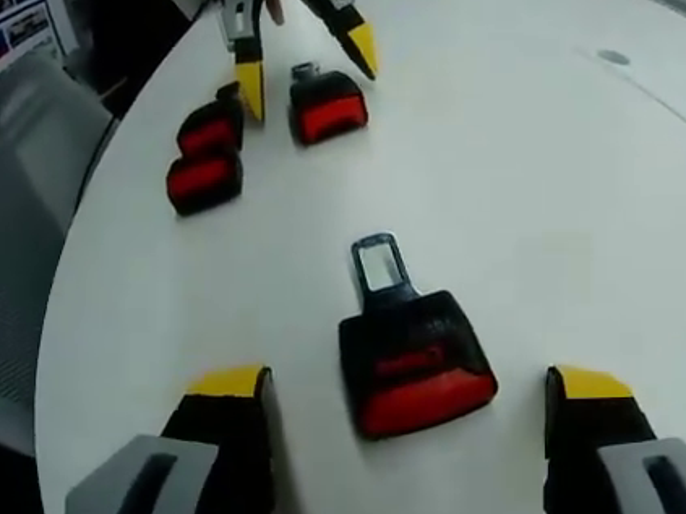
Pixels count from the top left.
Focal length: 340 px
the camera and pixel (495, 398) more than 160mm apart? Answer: no
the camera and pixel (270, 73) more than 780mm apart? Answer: no
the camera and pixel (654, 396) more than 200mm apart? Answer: no
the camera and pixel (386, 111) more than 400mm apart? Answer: no
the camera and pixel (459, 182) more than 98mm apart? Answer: yes
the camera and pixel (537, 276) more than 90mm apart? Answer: yes
